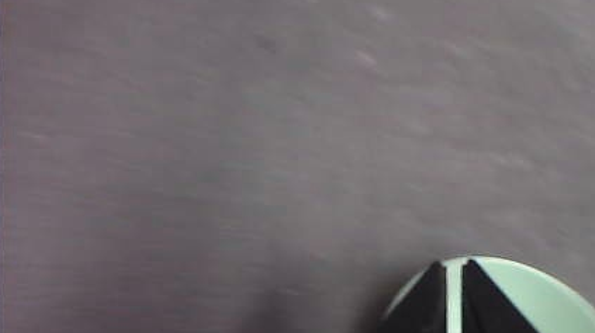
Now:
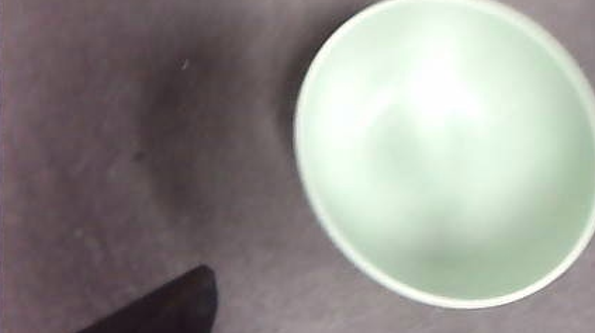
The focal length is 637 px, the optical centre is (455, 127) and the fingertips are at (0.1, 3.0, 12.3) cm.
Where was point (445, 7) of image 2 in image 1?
[527, 276]
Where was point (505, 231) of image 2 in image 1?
out of view
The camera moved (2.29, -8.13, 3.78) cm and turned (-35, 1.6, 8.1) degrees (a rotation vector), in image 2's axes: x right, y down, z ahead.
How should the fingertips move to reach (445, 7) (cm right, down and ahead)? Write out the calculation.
Match in image 1: (527, 276)
Lens distortion: small
With the camera's turn undone = (527, 276) rotated by (35, -1.6, -8.1) degrees = (504, -138)
Shift in y = -138 - 7 = -145 px
Pixels from centre = -138 - 127 = -265 px
Depth = (focal length * move down - pixels from centre * move ahead) / shift = (637 * (-8.13) - (-265) * 3.78) / (-145) = (-5178.81 - (-1001.7)) / (-145) = -4177.11 / (-145) = 28.8 cm
Right of the camera = (x - centre x) * depth / focal length = (445 - 455) * 28.8 / 637 = -0.5 cm
Down from the camera = (y - centre y) * depth / focal length = (7 - 127) * 28.8 / 637 = -5.4 cm
From the fingertips = (right, down, depth) - fingertips = (-0.5, -5.4, 28.8) - (0.1, 3.0, 12.3) = (-0.6, -8.4, 16.5) cm
Between the fingers? no
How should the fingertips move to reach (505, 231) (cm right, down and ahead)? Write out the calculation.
Match in image 1: out of view, so can't triangulate
Estimated depth: about 29.3 cm
Right of the camera = (x - centre x) * depth / focal length = (505 - 455) * 29.3 / 637 = 2.3 cm
Down from the camera = (y - centre y) * depth / focal length = (231 - 127) * 29.3 / 637 = 4.8 cm
From the fingertips = (right, down, depth) - fingertips = (2.3, 4.8, 29.3) - (0.1, 3.0, 12.3) = (2.2, 1.8, 17.0) cm
Between the fingers? no
